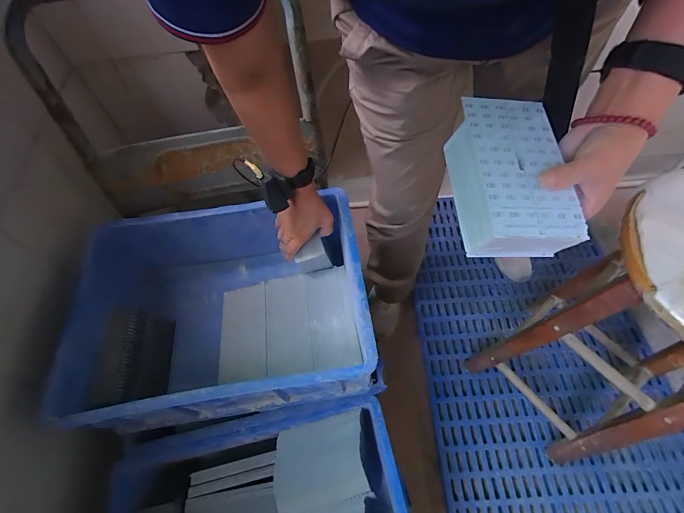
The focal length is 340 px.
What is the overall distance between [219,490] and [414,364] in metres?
0.594

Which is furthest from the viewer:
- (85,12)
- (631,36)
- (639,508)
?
(639,508)

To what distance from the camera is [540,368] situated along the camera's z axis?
89.3cm

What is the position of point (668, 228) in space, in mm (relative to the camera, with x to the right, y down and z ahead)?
(380, -32, 395)

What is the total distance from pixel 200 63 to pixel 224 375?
2.204 feet

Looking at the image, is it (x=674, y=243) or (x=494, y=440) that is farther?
(x=494, y=440)

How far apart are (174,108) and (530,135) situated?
0.797m

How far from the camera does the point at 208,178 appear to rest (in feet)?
2.224

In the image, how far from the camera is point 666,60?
0.282 meters

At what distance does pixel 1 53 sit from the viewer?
0.579 meters

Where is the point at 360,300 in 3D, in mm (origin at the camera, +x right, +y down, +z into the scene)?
(28, 67, 523)

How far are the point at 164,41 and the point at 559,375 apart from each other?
3.960ft

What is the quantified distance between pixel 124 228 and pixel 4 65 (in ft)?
1.081

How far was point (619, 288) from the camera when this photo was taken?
43.5 cm

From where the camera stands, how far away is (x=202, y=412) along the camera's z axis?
0.600 metres

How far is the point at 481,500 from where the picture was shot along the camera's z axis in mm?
773

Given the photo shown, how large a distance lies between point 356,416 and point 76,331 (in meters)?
0.482

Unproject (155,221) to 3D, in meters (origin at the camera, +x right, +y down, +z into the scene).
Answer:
(-0.342, -0.064, 0.628)

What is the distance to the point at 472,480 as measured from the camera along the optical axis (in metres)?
0.793

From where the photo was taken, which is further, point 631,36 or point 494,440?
point 494,440

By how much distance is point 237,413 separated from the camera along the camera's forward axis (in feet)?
1.992

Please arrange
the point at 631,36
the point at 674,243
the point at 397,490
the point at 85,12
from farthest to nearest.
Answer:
1. the point at 85,12
2. the point at 397,490
3. the point at 674,243
4. the point at 631,36

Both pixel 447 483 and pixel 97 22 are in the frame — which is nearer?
pixel 97 22
